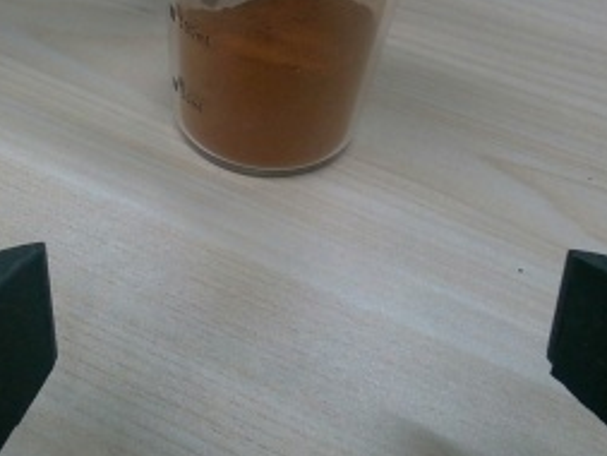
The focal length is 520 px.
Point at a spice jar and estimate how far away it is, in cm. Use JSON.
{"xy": [279, 54], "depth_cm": 16.2}
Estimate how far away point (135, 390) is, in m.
0.14
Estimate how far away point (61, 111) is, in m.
0.21
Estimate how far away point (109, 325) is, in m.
0.16
